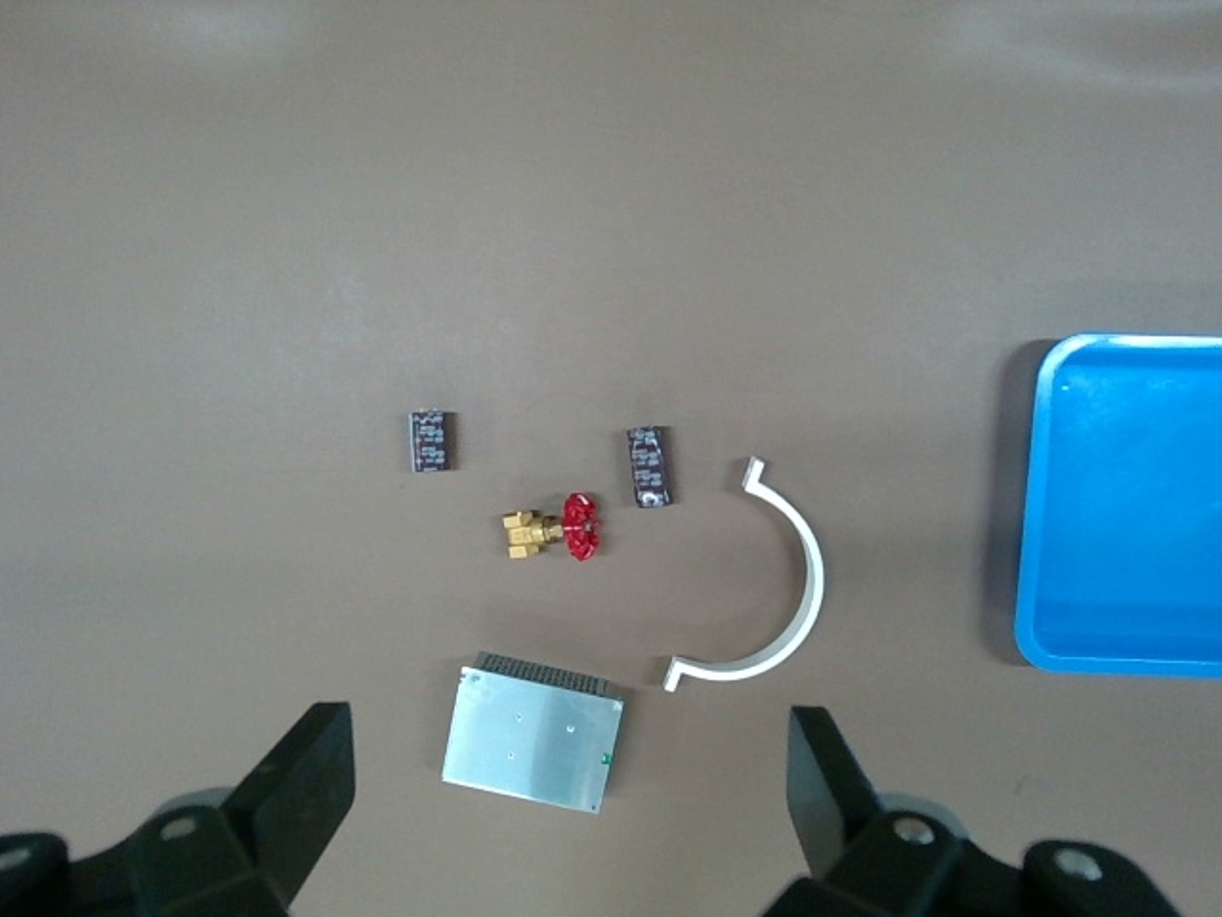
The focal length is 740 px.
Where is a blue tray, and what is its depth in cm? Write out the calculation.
Pixel: (1121, 526)
Edges: (1118, 335), (1118, 673)
Size in pixels = 673 − 335 = 338 px
True size ≈ 26.1 cm
Distance from the camera = focal length × true size / size in pixels = 740 × 26.1 / 338 = 57.1 cm
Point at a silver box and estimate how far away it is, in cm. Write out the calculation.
Pixel: (531, 726)
Edges: (452, 714), (613, 749)
Size in pixels = √((613 − 452)² + (749 − 714)²) = 165 px
True size ≈ 12.9 cm
Distance from the camera = focal length × true size / size in pixels = 740 × 12.9 / 165 = 57.9 cm
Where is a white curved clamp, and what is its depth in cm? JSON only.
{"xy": [783, 648], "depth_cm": 58.2}
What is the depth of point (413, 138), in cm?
57.0
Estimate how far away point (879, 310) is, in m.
0.578
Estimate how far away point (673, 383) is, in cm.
58.6
